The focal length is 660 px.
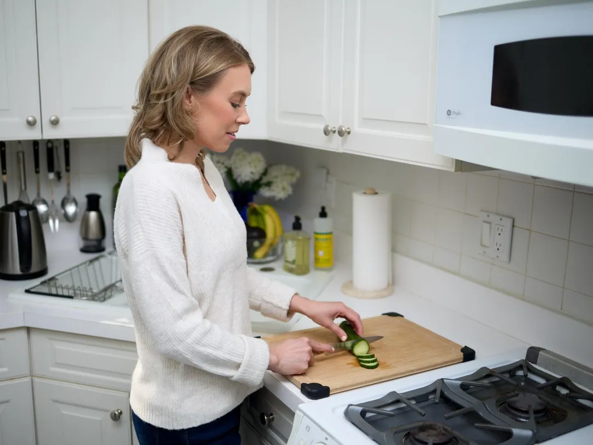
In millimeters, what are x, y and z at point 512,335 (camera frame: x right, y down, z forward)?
(538, 282, 1650)

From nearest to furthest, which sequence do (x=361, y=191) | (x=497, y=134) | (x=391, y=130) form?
(x=497, y=134), (x=391, y=130), (x=361, y=191)

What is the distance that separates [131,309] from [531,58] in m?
0.87

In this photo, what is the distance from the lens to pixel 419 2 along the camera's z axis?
1.46m

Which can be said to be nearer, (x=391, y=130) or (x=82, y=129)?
(x=391, y=130)

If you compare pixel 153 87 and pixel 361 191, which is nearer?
pixel 153 87

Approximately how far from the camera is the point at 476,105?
4.01 feet

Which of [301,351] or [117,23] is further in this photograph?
[117,23]

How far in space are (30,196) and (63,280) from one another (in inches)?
17.4

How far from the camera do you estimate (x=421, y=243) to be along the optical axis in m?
1.99

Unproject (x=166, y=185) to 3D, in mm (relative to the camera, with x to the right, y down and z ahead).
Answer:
(-240, -68, 1210)

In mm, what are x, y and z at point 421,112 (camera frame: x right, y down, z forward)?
(281, -249, 1489)

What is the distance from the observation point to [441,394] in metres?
1.31

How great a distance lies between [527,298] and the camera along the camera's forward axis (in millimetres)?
1635

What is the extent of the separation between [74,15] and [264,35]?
59 centimetres

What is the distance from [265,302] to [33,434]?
937 millimetres

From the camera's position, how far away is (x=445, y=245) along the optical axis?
1896 mm

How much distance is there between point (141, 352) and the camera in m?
1.35

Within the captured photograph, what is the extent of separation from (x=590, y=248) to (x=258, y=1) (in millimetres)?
1240

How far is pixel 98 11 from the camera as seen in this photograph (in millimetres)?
2031

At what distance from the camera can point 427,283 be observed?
6.37ft

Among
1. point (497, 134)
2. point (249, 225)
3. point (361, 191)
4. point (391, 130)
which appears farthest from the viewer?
point (249, 225)

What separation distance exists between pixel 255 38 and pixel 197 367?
3.97ft
